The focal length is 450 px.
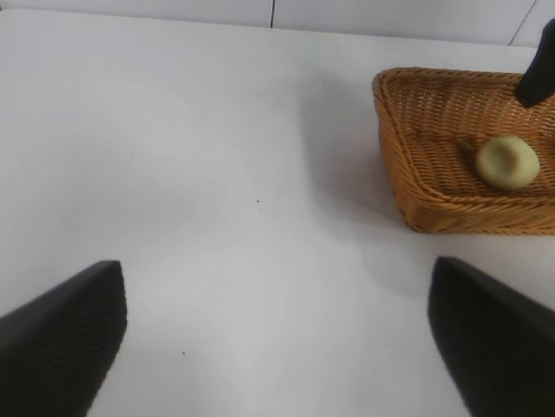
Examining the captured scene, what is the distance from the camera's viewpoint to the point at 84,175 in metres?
0.463

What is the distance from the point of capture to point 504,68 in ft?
2.209

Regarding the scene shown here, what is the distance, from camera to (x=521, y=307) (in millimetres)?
90

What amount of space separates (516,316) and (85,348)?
0.299ft

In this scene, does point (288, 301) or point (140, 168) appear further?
point (140, 168)

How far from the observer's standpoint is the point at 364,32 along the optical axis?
69.9cm

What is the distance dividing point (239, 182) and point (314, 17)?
33.3 cm

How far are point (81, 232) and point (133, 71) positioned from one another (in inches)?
9.69

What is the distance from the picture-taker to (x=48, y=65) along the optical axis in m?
0.562

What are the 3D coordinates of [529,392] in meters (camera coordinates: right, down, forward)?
(0.044, 0.035, 0.081)

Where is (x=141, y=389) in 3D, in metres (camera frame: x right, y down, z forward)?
(-0.107, 0.146, 0.342)

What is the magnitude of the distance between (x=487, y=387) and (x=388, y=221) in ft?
1.244

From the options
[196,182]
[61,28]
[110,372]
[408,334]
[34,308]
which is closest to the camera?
[34,308]

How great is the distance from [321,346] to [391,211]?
0.171 metres

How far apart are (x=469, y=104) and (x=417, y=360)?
11.71 inches

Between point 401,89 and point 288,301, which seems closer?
point 288,301

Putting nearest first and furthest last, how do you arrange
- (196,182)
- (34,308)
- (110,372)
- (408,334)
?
(34,308), (110,372), (408,334), (196,182)

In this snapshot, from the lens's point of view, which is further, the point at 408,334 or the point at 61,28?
the point at 61,28

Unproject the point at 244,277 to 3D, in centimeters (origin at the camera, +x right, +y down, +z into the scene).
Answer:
(-3.5, 7.4, 41.1)

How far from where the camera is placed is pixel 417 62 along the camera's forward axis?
25.94 inches

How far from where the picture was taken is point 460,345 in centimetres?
10.8

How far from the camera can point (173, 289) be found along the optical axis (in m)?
0.396

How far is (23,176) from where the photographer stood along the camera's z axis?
17.85 inches
